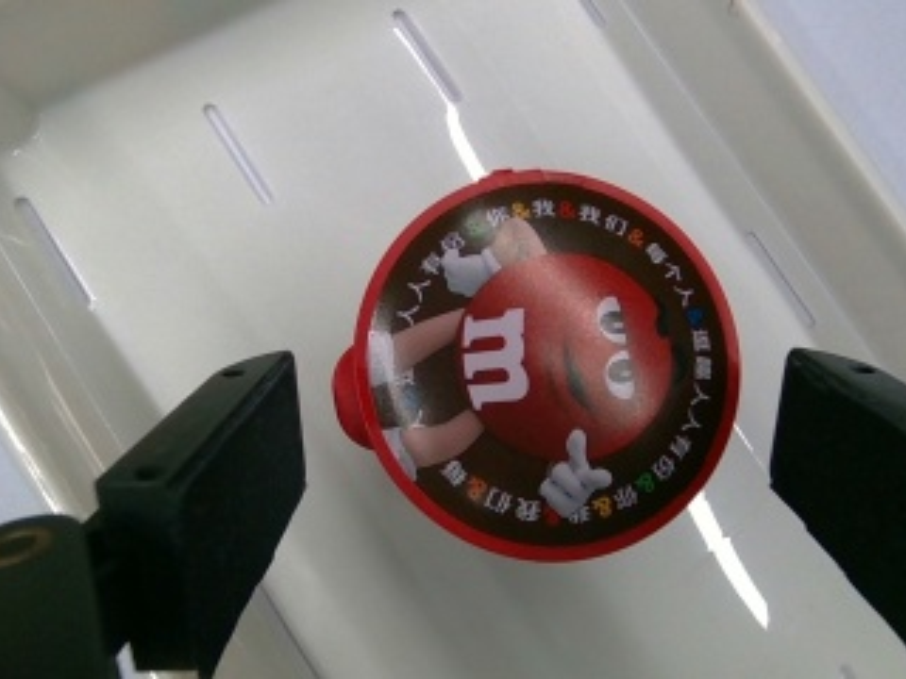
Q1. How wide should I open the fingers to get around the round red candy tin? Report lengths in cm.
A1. 6.5cm

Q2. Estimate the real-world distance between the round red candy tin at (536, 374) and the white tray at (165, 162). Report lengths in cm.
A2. 13.5cm

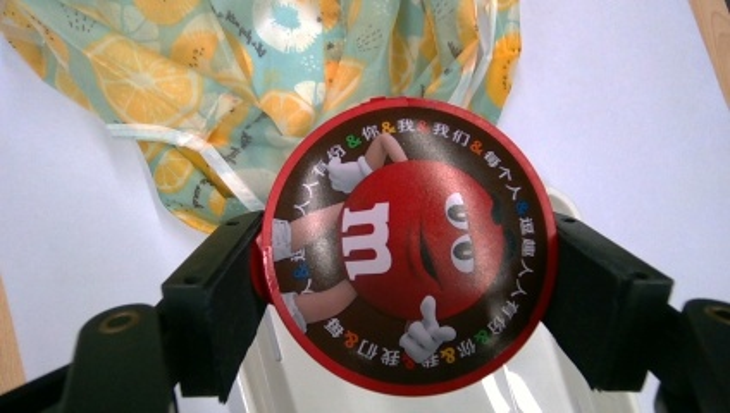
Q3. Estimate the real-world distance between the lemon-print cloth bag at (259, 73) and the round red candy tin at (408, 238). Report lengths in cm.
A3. 19.4cm

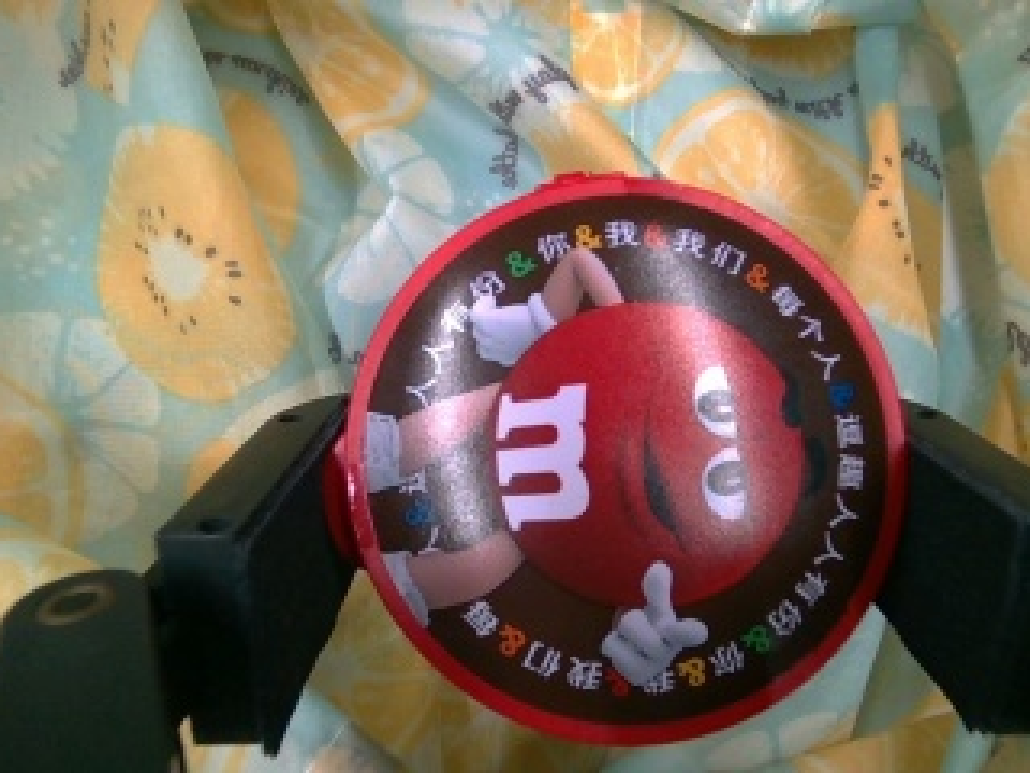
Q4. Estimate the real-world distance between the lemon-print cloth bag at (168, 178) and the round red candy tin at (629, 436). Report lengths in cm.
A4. 8.5cm

